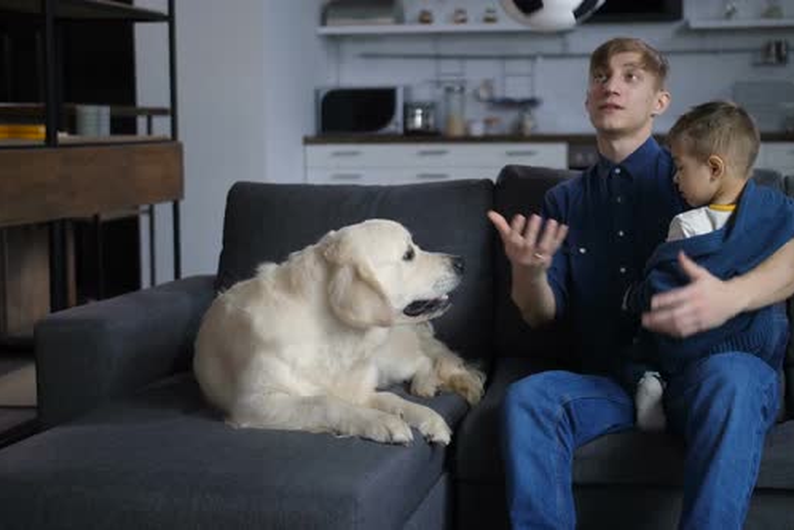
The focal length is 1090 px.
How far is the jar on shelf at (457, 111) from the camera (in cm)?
648.8
